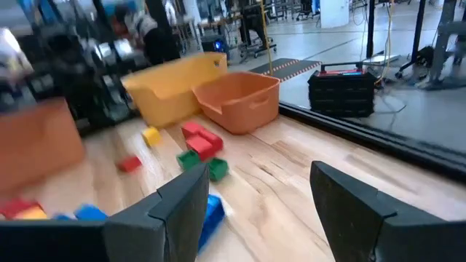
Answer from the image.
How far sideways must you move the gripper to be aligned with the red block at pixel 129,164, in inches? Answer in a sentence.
The side-to-side move that centers the gripper on the red block at pixel 129,164 is 8.6 in left.
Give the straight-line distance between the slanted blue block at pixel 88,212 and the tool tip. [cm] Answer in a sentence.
From the fingertips, the distance to the slanted blue block at pixel 88,212 comes to 31.4 cm.
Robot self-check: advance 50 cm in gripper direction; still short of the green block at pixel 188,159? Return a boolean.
false
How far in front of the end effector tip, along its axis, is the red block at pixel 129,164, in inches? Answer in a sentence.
Depth-wise, along the approach, the red block at pixel 129,164 lies in front of the fingers by 12.0 in.
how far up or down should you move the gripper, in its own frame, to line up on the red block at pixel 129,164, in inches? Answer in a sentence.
The gripper's vertical error to the red block at pixel 129,164, expressed in its own frame, is 6.3 in down.
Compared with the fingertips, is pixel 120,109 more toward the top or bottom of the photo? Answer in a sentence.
Pixel 120,109 is nearer the top of the photo than the fingertips.
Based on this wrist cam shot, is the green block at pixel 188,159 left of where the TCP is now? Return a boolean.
true
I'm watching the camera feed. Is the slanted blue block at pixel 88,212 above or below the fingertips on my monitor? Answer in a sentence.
In the frame, the slanted blue block at pixel 88,212 is below the fingertips.
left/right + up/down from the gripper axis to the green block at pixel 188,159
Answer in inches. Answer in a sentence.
The in-plane displacement from the gripper axis to the green block at pixel 188,159 amounts to 3.8 in left and 5.2 in down.
